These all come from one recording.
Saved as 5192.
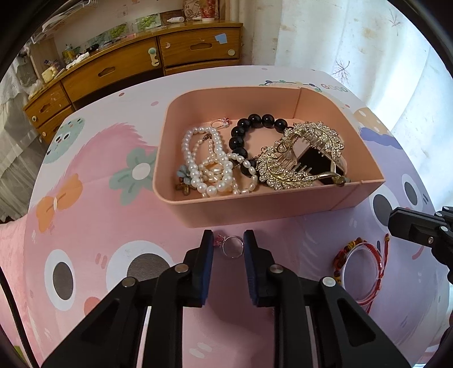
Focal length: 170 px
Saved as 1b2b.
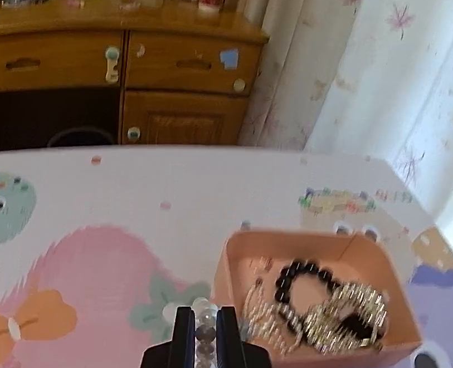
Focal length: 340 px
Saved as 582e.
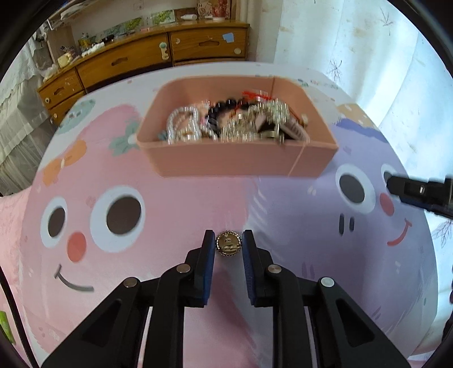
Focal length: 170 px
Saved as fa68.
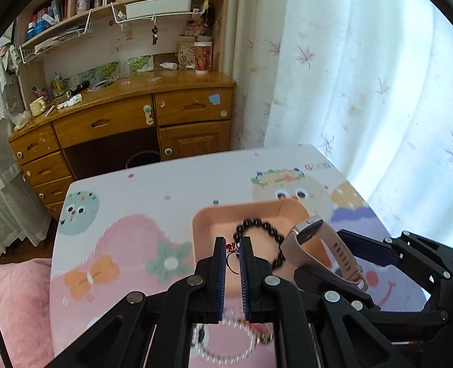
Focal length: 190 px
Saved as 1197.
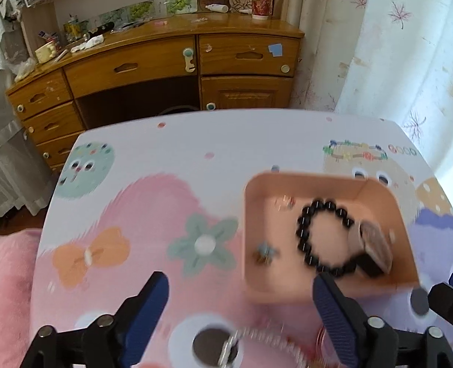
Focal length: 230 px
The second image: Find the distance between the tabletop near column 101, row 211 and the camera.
34.5 cm
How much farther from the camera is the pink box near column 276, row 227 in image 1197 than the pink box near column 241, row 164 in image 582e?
8.9 cm
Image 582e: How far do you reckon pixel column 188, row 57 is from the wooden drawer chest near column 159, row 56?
13.4 cm
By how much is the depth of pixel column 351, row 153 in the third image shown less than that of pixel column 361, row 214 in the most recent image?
5.9 cm
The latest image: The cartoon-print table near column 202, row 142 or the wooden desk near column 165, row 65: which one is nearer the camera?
The cartoon-print table
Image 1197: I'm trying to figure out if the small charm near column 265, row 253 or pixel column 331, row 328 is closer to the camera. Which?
Pixel column 331, row 328
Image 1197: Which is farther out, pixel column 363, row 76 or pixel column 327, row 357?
Pixel column 363, row 76
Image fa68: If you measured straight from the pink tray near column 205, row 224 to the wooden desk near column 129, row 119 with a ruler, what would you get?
65.2 cm
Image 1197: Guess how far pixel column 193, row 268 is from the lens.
21.4 cm
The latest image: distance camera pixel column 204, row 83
75.5 cm
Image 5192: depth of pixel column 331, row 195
10.9 cm
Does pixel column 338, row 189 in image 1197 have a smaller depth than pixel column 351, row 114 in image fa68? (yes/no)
Yes
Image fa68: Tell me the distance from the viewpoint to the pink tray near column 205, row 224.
29.5 cm
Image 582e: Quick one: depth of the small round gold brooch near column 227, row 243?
13.1 cm
